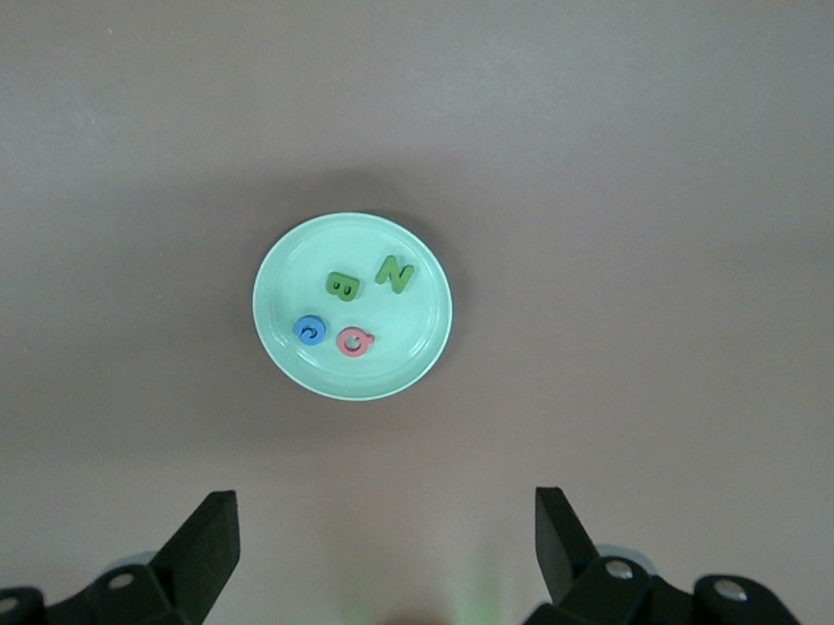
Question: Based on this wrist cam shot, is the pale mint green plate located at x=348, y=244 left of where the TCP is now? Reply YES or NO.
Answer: YES

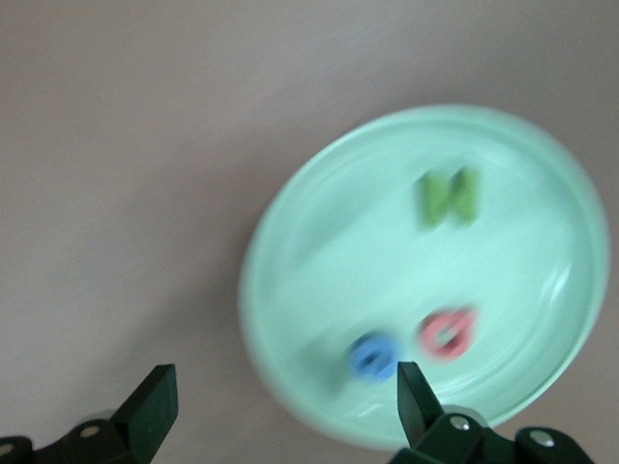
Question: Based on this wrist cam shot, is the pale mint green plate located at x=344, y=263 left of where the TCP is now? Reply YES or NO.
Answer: NO

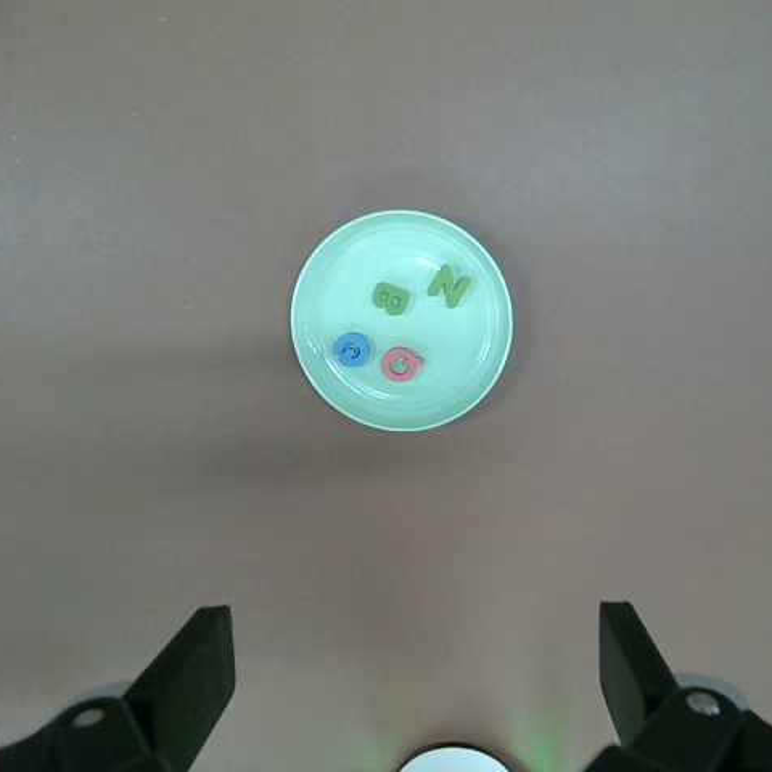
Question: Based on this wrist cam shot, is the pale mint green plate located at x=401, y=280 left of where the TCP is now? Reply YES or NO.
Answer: YES

